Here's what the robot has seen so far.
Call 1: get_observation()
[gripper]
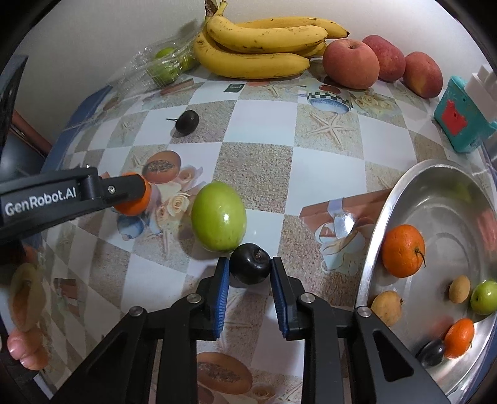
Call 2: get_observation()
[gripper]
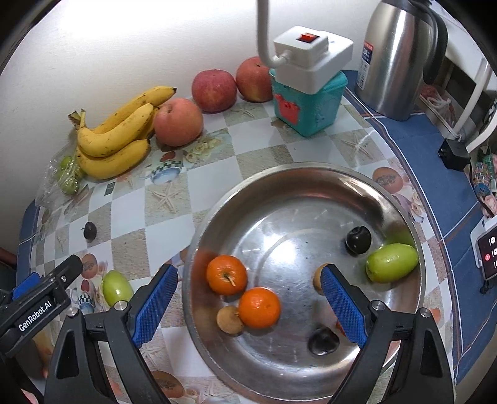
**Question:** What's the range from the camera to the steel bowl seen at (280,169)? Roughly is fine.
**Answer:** About 18 cm

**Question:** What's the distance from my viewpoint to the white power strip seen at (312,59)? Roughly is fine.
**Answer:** About 11 cm

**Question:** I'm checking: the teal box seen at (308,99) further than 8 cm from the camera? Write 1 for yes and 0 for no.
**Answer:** 1

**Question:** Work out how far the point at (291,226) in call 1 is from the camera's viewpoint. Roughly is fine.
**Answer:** About 14 cm

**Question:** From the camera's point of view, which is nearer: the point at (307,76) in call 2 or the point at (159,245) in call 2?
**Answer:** The point at (307,76) in call 2

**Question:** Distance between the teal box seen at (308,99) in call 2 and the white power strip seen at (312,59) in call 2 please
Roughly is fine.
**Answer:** About 6 cm

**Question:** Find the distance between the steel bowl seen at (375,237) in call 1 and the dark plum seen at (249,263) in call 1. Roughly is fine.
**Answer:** About 8 cm

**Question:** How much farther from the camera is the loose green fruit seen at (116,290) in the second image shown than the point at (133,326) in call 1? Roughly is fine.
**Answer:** 10 cm

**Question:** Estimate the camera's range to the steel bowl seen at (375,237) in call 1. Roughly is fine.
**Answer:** About 9 cm

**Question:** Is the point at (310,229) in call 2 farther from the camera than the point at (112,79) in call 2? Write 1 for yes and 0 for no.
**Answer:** 0

